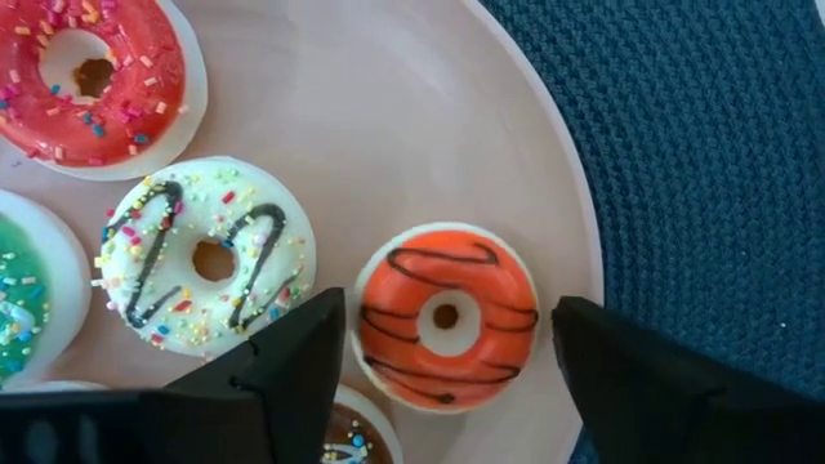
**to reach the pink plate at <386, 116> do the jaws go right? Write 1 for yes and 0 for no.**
0

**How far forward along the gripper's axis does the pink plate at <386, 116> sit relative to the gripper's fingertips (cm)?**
2

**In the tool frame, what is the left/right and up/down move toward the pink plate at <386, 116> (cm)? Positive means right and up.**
(-2, 5)

